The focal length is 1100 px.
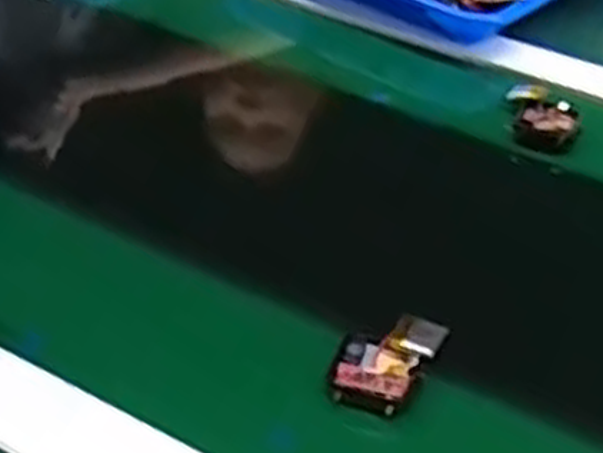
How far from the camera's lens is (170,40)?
3.543 ft

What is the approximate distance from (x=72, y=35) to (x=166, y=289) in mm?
453

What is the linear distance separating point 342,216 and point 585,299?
0.325m

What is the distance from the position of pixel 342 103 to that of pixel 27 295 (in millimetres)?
764

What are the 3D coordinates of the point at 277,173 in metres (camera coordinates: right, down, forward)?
(-0.030, -0.069, 1.427)

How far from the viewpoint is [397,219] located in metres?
1.401

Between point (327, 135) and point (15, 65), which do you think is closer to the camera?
point (15, 65)

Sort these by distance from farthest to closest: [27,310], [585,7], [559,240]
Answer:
[559,240]
[585,7]
[27,310]

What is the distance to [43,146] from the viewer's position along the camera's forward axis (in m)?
1.156

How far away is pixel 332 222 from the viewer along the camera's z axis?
1444 mm

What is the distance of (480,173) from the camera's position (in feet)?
4.425

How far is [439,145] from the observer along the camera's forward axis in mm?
1345

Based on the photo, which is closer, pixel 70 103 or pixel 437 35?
pixel 437 35

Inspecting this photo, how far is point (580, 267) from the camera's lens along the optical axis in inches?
53.49

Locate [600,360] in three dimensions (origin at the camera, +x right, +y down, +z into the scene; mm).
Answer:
(374, 167, 1371)

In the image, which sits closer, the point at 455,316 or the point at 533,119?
the point at 533,119

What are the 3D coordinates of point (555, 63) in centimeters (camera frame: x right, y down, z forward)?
(17.2, -11.1, 74.1)

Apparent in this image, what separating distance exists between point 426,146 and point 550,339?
0.968 feet

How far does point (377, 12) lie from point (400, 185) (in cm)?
62.2

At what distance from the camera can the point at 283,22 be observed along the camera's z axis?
2.762 ft

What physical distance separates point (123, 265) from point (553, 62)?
1.042ft

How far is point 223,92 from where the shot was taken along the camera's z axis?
1.435 metres

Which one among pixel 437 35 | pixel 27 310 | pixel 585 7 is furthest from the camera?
pixel 585 7
